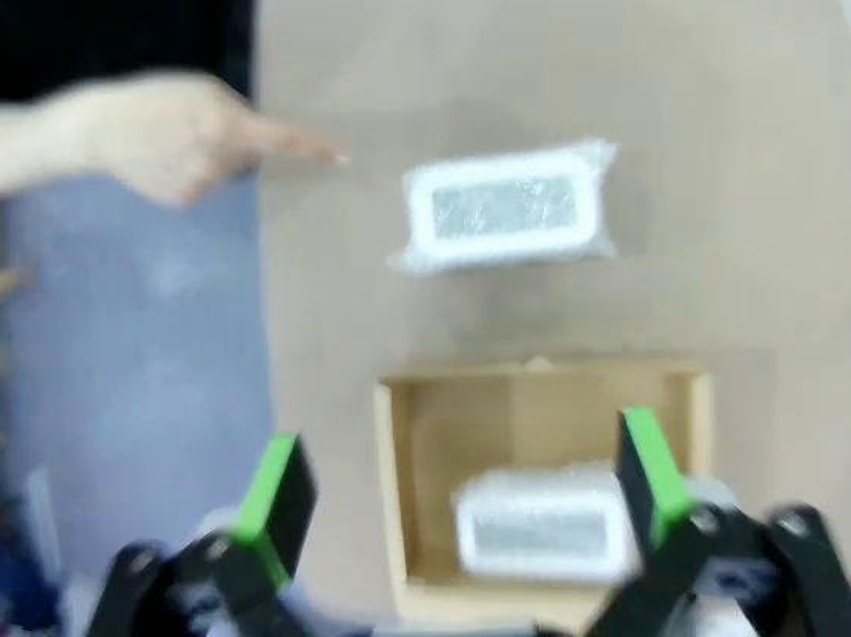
Would you say the bubble-wrapped white block @ (513,207) is wider than 40 mm? Return a boolean. true
Which is it in the photo: is the box @ (452,425) up or down from the bubble-wrapped white block @ (513,207)? down
